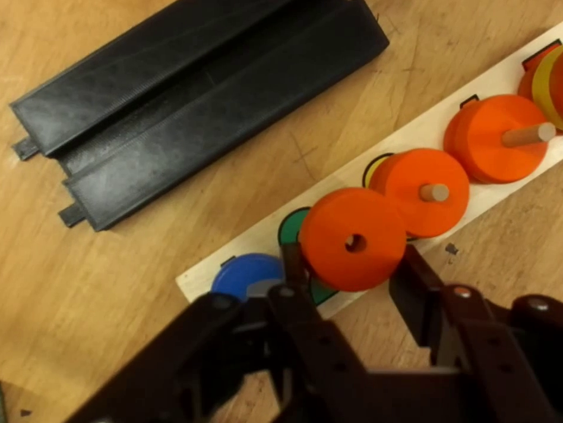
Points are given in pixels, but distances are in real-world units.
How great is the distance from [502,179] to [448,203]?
2.6 centimetres

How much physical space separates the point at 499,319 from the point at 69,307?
170mm

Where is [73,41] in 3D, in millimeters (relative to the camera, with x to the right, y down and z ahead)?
(-91, -75, 190)

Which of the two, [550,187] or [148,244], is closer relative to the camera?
[148,244]

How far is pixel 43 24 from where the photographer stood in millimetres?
188

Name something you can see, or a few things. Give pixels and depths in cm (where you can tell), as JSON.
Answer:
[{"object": "blue disc", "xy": [243, 272], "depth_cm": 17.2}, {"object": "platform", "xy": [257, 240], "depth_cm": 19.4}, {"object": "ring", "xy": [332, 241]}]

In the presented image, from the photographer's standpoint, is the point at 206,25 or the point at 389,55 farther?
the point at 389,55

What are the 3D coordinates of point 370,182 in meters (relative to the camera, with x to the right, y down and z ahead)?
(0.038, -0.012, 0.185)

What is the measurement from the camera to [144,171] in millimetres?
181

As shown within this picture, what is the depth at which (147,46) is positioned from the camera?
179 millimetres

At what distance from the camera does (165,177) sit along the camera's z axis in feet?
0.595

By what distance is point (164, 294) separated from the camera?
19.5cm

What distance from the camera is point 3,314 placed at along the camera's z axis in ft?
0.619

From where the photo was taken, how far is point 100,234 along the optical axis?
0.192 meters

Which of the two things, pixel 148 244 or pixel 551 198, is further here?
pixel 551 198

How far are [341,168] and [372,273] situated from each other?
58mm

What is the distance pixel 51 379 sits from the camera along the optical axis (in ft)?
0.627

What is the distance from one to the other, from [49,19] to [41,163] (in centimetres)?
6.3
